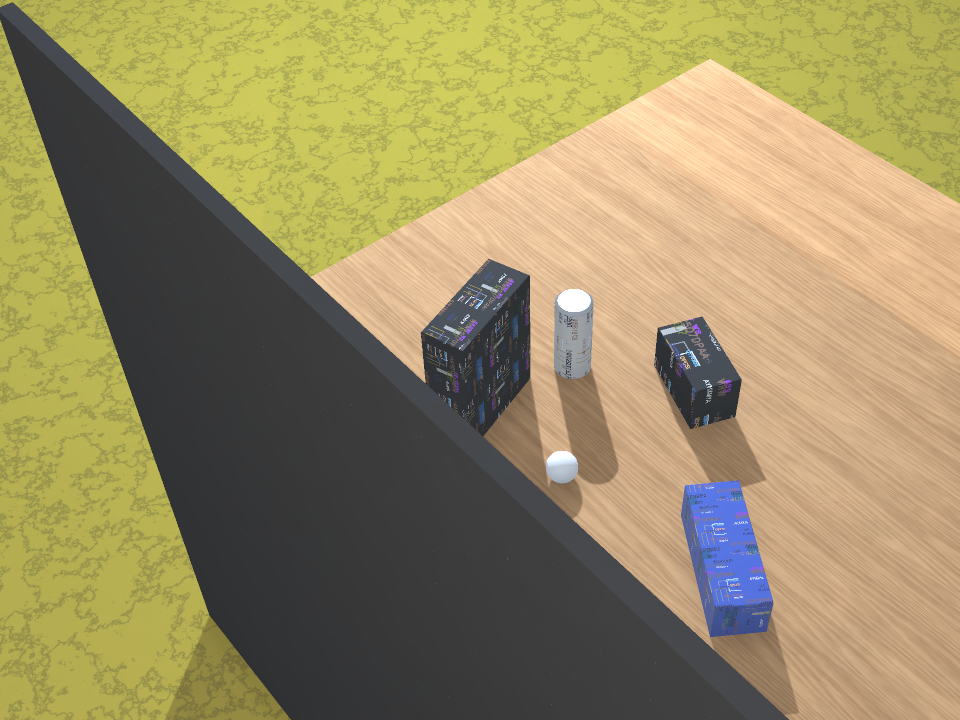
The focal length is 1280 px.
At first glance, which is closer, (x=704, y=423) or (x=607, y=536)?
(x=607, y=536)

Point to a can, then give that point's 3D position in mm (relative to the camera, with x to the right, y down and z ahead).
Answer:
[573,333], at (128, -36, 1748)

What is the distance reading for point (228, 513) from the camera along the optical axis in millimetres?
1765

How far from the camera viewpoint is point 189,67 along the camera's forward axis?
3550 mm

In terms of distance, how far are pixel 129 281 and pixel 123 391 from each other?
48.37 inches

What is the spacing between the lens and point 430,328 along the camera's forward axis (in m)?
1.617

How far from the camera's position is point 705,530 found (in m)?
1.557

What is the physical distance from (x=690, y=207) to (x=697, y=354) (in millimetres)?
408

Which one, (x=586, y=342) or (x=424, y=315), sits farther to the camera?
(x=424, y=315)

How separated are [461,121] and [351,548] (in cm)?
214.9

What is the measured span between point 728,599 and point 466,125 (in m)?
2.065

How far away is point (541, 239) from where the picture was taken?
2.027m

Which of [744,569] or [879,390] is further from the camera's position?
[879,390]

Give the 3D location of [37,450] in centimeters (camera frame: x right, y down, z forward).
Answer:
(-90.7, 18.6, 262.5)

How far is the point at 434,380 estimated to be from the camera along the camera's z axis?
1.667 meters

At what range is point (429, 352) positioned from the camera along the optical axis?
163.1 cm

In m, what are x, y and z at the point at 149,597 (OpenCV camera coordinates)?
(-0.613, 0.440, 2.373)

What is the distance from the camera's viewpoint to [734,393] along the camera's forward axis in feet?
5.654
